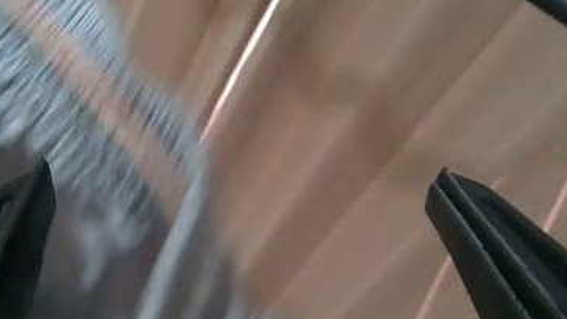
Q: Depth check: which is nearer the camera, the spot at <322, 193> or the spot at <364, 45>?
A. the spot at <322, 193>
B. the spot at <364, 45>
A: B. the spot at <364, 45>
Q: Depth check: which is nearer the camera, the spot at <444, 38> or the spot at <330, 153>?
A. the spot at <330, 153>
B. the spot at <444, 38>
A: B. the spot at <444, 38>
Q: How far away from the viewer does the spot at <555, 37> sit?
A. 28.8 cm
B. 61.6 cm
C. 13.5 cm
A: B. 61.6 cm
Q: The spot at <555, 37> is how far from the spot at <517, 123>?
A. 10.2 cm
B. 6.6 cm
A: A. 10.2 cm
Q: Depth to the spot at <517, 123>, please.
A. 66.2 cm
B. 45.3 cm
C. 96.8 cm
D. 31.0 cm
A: A. 66.2 cm
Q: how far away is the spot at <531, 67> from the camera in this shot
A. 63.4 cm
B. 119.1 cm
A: A. 63.4 cm
